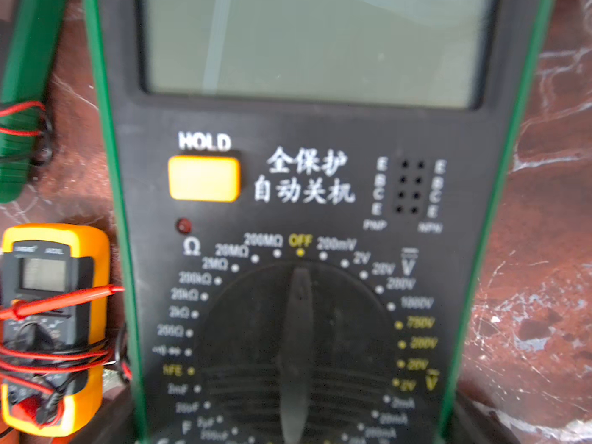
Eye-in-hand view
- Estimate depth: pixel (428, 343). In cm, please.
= 6.5
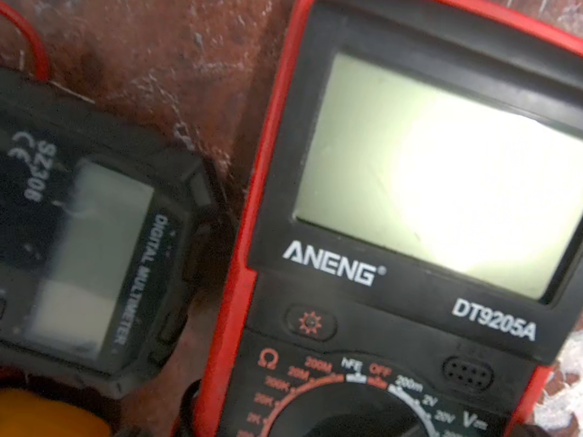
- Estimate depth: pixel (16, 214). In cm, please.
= 9.4
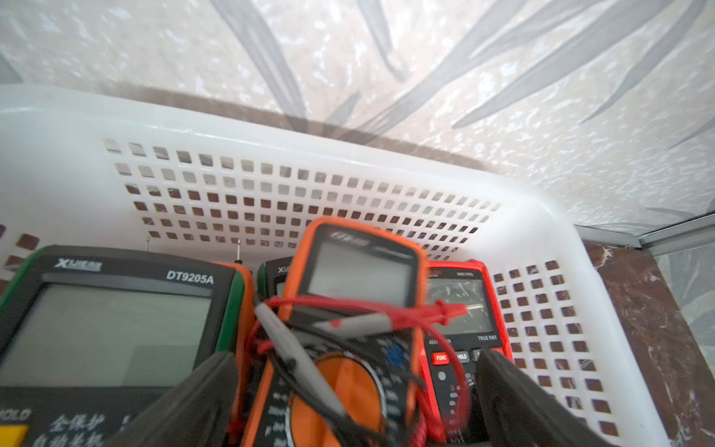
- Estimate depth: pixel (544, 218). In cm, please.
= 18.9
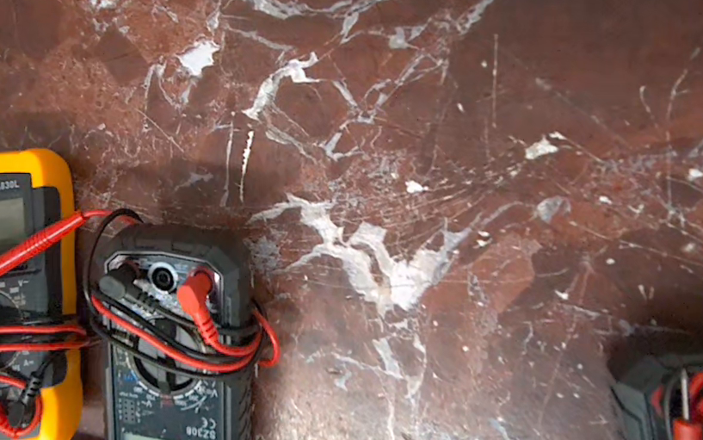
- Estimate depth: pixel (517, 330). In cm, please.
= 25.7
